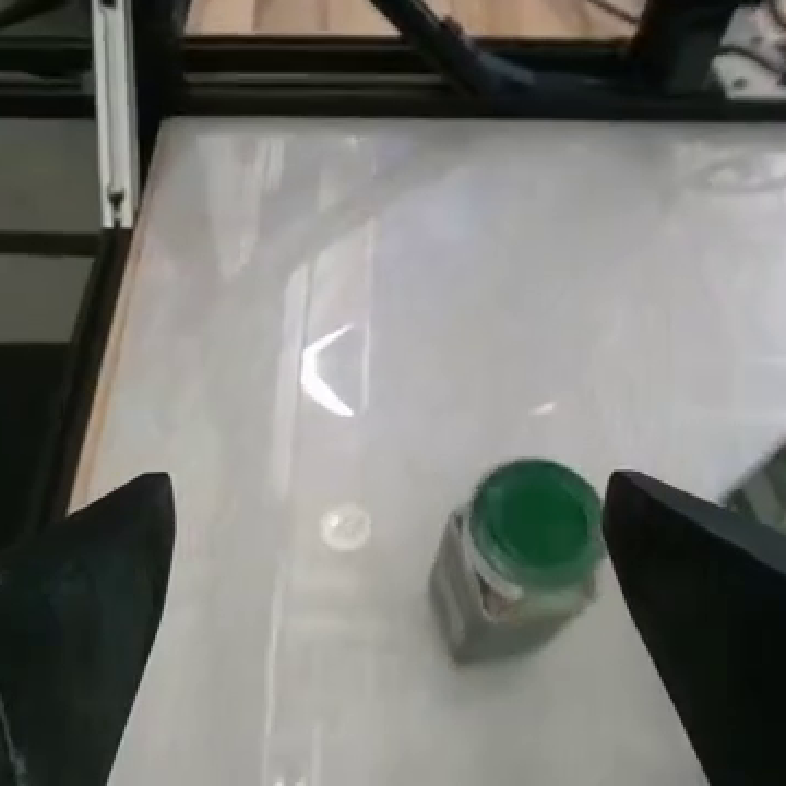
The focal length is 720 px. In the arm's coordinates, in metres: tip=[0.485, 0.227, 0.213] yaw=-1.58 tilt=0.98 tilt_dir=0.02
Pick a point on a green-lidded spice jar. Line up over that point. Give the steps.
Green-lidded spice jar: pixel (520, 555)
Where the gripper would land: (384, 753)
Offset right in the picture ~ 0.041 m
Offset up in the picture ~ 0.038 m
Picture right, in the arm's axes = (cos(yaw), sin(yaw)) = (cos(-1.58), sin(-1.58)) = (-0.009, -1.000)
Picture up, in the arm's axes = (-sin(yaw), cos(yaw)) = (1.000, -0.009)
Move = offset right * picture right + offset up * picture up = 0.041 * (-0.009, -1.000) + 0.038 * (1.000, -0.009) = (0.038, -0.041) m
Goal = tip + move = (0.485, 0.227) + (0.038, -0.041) = (0.523, 0.186) m
Distance to move = sqrt(0.038**2 + (-0.041)**2) = 0.056 m
Lined up before moving (within 0.02 m)? 0.056 >= 0.02, so no
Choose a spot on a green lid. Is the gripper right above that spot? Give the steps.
Green lid: pixel (533, 511)
Where the gripper would land: (384, 753)
Offset right in the picture ~ 0.047 m
Offset up in the picture ~ 0.052 m
Picture right, in the arm's axes = (cos(yaw), sin(yaw)) = (cos(-1.58), sin(-1.58)) = (-0.009, -1.000)
Picture up, in the arm's axes = (-sin(yaw), cos(yaw)) = (1.000, -0.009)
Move = offset right * picture right + offset up * picture up = 0.047 * (-0.009, -1.000) + 0.052 * (1.000, -0.009) = (0.052, -0.047) m
Goal = tip + move = (0.485, 0.227) + (0.052, -0.047) = (0.537, 0.180) m
Distance to move = sqrt(0.052**2 + (-0.047)**2) = 0.070 m
Lined up (within 0.02 m)? 0.070 >= 0.02, so no
